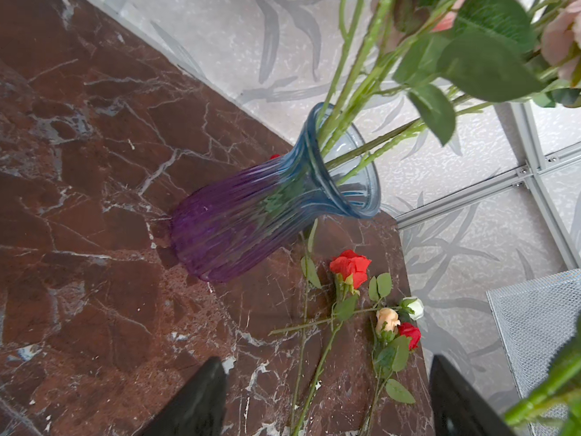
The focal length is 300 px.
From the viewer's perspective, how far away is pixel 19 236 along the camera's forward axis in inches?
10.65

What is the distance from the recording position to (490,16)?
0.432 feet

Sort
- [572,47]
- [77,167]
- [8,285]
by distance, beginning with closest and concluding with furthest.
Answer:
1. [572,47]
2. [8,285]
3. [77,167]

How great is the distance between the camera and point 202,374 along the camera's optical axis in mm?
90

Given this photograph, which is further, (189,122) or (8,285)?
(189,122)

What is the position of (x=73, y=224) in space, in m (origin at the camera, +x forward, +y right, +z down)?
(0.298, -0.195, 0.004)

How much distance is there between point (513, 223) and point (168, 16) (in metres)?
0.83

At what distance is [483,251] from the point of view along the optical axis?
72.6 centimetres

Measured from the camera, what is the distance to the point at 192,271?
34.3cm

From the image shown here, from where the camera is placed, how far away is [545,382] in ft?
0.41

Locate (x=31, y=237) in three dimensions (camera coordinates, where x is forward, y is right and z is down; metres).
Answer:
(0.275, -0.211, 0.014)

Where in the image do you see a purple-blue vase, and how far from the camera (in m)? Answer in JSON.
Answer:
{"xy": [253, 214], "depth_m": 0.284}

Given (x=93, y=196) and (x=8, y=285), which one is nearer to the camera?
(x=8, y=285)

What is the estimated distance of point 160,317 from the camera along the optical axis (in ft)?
1.06

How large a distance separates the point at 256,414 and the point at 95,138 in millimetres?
334

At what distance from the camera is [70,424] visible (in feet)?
0.84

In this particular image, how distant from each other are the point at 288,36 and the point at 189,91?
0.17m
